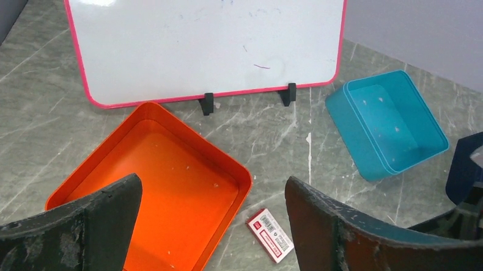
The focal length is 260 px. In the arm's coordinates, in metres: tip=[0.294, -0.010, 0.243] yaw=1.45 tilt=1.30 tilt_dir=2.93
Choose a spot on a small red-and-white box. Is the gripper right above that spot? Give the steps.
Small red-and-white box: at (262, 224)
Spot straight below the gripper: (165, 224)
Error right in the picture ~ 0.135 m
Error up in the picture ~ 0.005 m
Picture right, in the arm's axes = (cos(yaw), sin(yaw)) = (cos(1.45), sin(1.45)) = (0.121, 0.993)
Picture up, in the arm's axes = (-sin(yaw), cos(yaw)) = (-0.993, 0.121)
Move = error right * picture right + error up * picture up = 0.135 * (0.121, 0.993) + 0.005 * (-0.993, 0.121) = (0.011, 0.135) m
Goal = tip + move = (0.294, -0.010) + (0.011, 0.135) = (0.305, 0.125) m
Length of the move = sqrt(0.011**2 + 0.135**2) = 0.135 m
Lined up (within 0.02 m)? 0.135 >= 0.02, so no
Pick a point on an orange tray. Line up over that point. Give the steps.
Orange tray: at (197, 182)
Spot straight below the gripper: (165, 224)
Error right in the picture ~ 0.040 m
Error up in the picture ~ 0.061 m
Picture right, in the arm's axes = (cos(yaw), sin(yaw)) = (cos(1.45), sin(1.45)) = (0.121, 0.993)
Picture up, in the arm's axes = (-sin(yaw), cos(yaw)) = (-0.993, 0.121)
Move = error right * picture right + error up * picture up = 0.040 * (0.121, 0.993) + 0.061 * (-0.993, 0.121) = (-0.056, 0.047) m
Goal = tip + move = (0.294, -0.010) + (-0.056, 0.047) = (0.238, 0.037) m
Length of the move = sqrt((-0.056)**2 + 0.047**2) = 0.073 m
Already lined up (within 0.02 m)? 0.073 >= 0.02, so no
